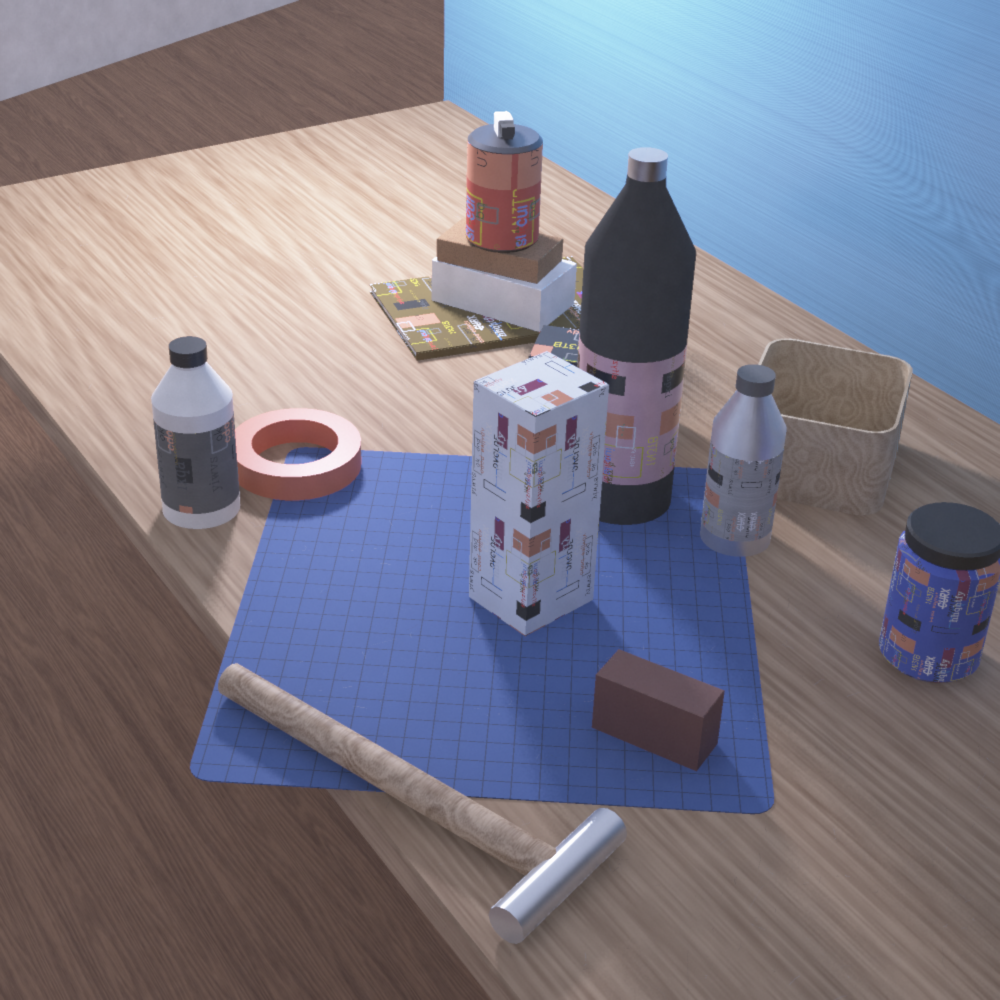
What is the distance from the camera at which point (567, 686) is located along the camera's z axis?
120.5 cm

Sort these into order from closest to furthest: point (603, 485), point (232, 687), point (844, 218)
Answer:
point (232, 687)
point (603, 485)
point (844, 218)

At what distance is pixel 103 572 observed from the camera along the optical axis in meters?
2.330

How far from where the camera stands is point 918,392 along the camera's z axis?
1.591 m

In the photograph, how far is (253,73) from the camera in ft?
13.450

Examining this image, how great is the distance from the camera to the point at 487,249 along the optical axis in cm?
163.5

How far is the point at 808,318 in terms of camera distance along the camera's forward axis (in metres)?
1.716

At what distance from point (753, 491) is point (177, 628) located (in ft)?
3.709

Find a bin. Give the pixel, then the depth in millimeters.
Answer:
(842,399), 1510 millimeters

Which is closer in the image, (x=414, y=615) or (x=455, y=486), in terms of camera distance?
(x=414, y=615)

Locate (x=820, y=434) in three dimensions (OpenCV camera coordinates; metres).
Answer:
(0.269, -0.055, 1.377)

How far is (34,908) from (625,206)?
1.062 m

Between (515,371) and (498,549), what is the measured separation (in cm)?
13.8

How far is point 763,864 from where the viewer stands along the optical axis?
1.063 m

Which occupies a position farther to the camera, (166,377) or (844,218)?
(844,218)

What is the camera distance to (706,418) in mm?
1538

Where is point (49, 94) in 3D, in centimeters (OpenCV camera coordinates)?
(-108.0, -97.2, 393.4)

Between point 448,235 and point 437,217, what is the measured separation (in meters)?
0.245
